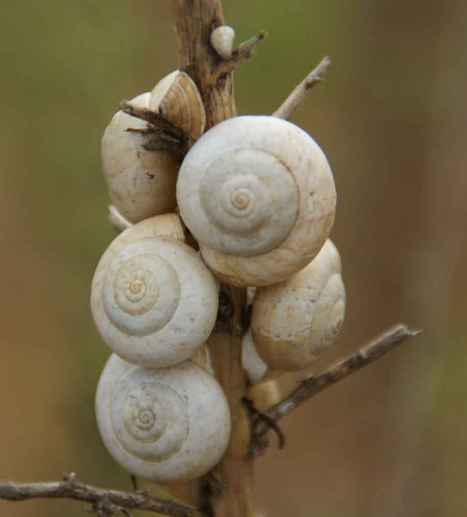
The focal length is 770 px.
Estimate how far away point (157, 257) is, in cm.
7.5
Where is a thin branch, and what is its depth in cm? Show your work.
Location: (331, 377)
Edges: (252, 433), (419, 329)
Span in pixels = sqrt((419 - 252)^2 + (433 - 329)^2) = 197 px
Actual span ≈ 2.2 cm
Depth = focal length * actual span / span in pixels = 770 * 2.2 / 197 = 8.6 cm
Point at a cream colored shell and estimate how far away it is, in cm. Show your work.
Location: (256, 199)
Edges: (246, 116), (268, 283)
Span in pixels = sqrt((268 - 246)^2 + (283 - 116)^2) = 168 px
Actual span ≈ 1.6 cm
Depth = focal length * actual span / span in pixels = 770 * 1.6 / 168 = 7.3 cm
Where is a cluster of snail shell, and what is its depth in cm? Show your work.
Location: (184, 266)
Edges: (159, 483), (230, 30)
Span in pixels = sqrt((230 - 159)^2 + (483 - 30)^2) = 459 px
Actual span ≈ 4.5 cm
Depth = focal length * actual span / span in pixels = 770 * 4.5 / 459 = 7.5 cm
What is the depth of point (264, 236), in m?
0.07
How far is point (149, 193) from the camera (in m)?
0.08
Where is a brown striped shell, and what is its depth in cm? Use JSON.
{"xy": [180, 103], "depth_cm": 7.2}
